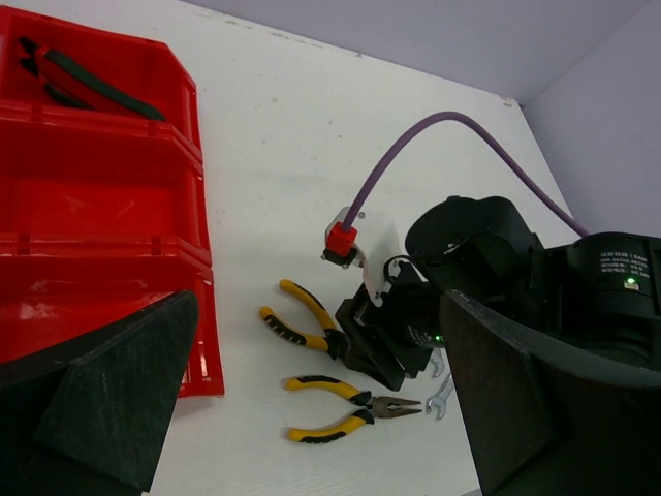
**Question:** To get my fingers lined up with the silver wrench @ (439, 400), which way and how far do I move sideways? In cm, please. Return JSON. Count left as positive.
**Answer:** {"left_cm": -13.2}

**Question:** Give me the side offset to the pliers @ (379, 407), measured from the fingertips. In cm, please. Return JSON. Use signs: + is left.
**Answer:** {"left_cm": -5.5}

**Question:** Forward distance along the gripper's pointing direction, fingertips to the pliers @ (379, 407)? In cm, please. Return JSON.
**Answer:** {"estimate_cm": 6.2}

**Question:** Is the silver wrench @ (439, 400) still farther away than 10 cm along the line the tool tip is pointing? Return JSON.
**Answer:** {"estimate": false}

